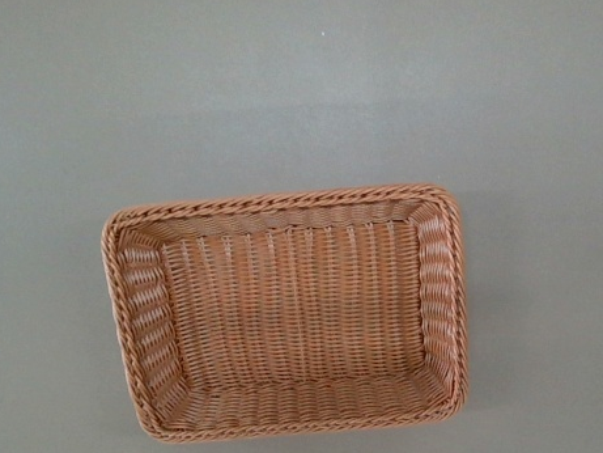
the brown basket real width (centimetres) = 24.1
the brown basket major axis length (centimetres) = 34.5
